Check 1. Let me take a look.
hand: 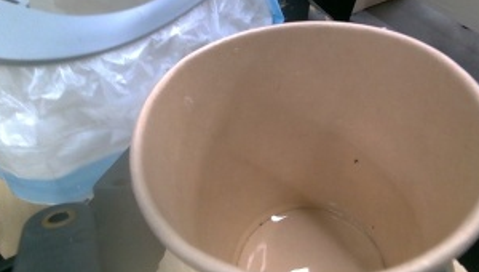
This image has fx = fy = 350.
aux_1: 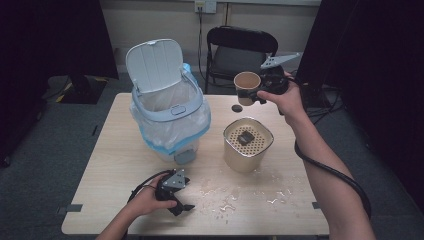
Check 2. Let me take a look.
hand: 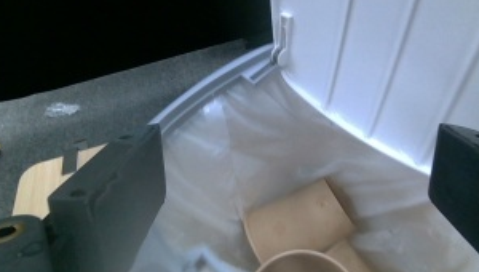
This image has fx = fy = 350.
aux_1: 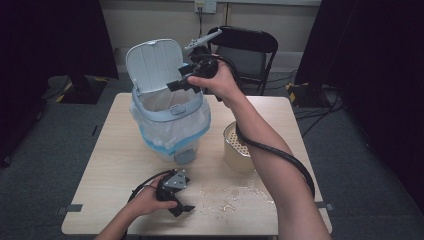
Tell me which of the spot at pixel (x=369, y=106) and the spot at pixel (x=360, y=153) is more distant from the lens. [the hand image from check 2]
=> The spot at pixel (x=360, y=153).
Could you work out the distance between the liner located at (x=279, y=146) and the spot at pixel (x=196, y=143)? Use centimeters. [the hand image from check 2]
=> 8.7 cm.
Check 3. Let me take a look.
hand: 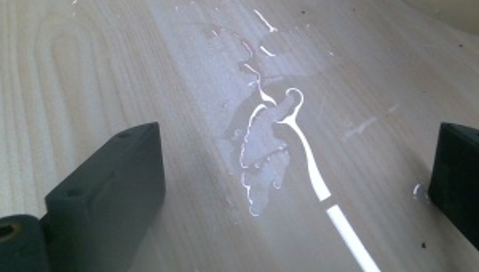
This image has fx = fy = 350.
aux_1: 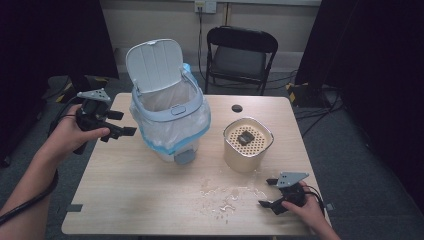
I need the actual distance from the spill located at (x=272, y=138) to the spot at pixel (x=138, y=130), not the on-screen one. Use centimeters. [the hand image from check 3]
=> 4.4 cm.
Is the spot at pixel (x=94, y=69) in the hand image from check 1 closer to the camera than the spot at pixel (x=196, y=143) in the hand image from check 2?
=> Yep.
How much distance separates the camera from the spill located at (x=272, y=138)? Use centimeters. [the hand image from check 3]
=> 11.1 cm.
